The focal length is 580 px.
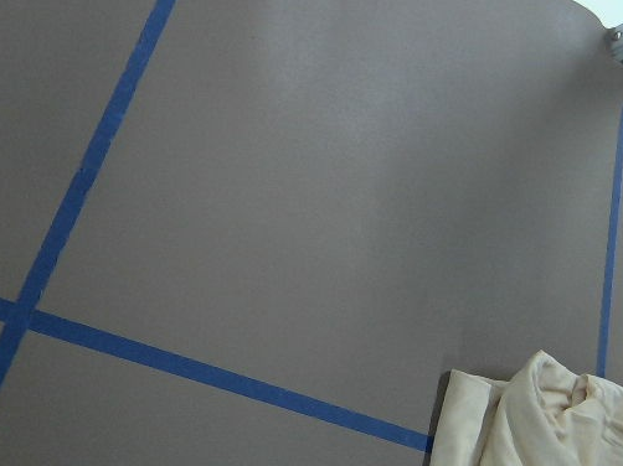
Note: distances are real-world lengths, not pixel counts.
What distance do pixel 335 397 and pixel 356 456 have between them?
0.120 ft

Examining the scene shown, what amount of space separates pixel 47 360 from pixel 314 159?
18.8 cm

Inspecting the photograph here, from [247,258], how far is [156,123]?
92 millimetres

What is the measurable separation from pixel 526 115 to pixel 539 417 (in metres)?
0.23

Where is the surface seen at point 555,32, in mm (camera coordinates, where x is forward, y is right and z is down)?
(495, 211, -174)

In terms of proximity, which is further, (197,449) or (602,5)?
(602,5)

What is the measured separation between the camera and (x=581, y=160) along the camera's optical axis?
1.586 ft

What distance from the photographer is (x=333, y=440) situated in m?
0.34

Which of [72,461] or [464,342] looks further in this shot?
[464,342]

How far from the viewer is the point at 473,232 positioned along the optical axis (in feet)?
1.36

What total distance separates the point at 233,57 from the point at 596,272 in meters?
0.33

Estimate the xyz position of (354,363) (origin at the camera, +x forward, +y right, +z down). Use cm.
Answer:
(35.4, 2.6, 7.9)

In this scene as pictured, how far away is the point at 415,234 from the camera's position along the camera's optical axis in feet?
1.28

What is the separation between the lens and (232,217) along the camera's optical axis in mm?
333

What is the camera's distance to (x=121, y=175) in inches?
12.11

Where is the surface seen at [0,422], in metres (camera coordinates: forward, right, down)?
(0.266, -0.142, 0.087)

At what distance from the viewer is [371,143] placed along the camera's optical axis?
1.268ft

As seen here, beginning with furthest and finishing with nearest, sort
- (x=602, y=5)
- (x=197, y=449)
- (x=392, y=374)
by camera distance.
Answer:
(x=602, y=5), (x=392, y=374), (x=197, y=449)

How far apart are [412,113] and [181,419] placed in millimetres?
252

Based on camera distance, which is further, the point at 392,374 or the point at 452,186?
the point at 452,186

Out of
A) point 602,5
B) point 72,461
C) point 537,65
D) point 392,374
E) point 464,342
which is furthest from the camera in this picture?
point 602,5

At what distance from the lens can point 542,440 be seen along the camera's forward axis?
0.38m

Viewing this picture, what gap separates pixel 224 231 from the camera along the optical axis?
329 millimetres
